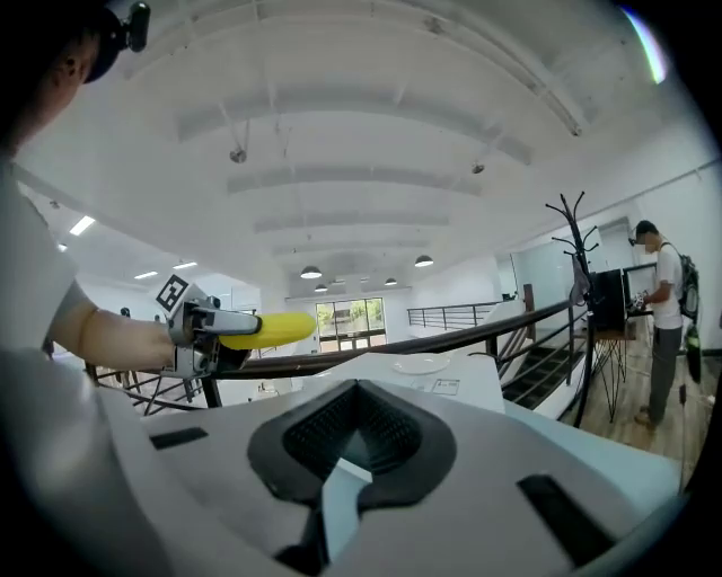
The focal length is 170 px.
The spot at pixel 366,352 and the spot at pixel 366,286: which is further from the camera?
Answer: The spot at pixel 366,286
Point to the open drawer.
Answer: Not found
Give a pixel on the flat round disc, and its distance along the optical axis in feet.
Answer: 421,364, 1.4 ft
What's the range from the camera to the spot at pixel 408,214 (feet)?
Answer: 14.1 ft
